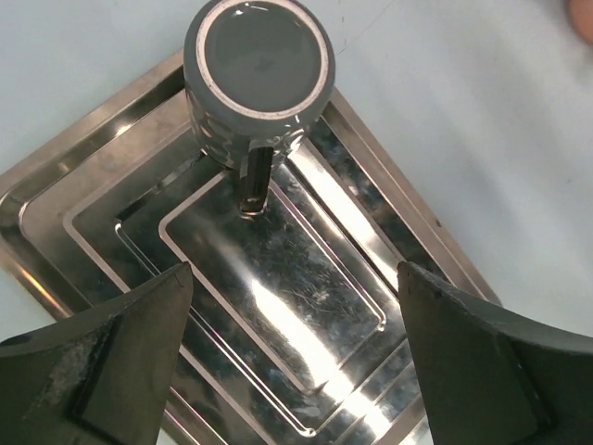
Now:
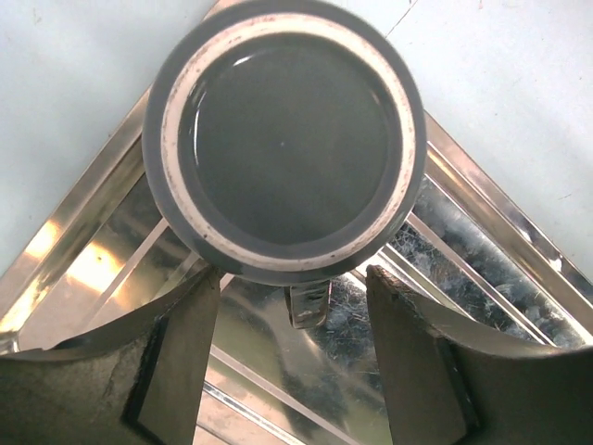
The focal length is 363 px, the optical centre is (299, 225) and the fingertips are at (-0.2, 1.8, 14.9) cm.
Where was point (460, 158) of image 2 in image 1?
[370, 140]
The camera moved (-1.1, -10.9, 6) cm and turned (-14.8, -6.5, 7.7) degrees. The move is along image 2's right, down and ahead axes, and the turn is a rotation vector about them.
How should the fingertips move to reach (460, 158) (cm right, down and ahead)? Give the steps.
Same point in image 1: (370, 140)
Lens distortion: small
Without the rotation = (370, 140) rotated by (14.8, 6.5, -7.7) degrees = (403, 14)
Shift in y = 14 - 158 = -144 px
Pixels from centre = 14 - 225 = -211 px
Depth = (focal length * move down - pixels from centre * move ahead) / shift = (363 * (-10.9) - (-211) * 6) / (-144) = (-3956.7 - (-1266)) / (-144) = -2690.7 / (-144) = 18.7 cm
Right of the camera = (x - centre x) * depth / focal length = (460 - 299) * 18.7 / 363 = 8.3 cm
Down from the camera = (y - centre y) * depth / focal length = (158 - 225) * 18.7 / 363 = -3.5 cm
From the fingertips = (right, down, depth) - fingertips = (8.3, -3.5, 18.7) - (-0.2, 1.8, 14.9) = (8.5, -5.3, 3.8) cm
Between the fingers? no
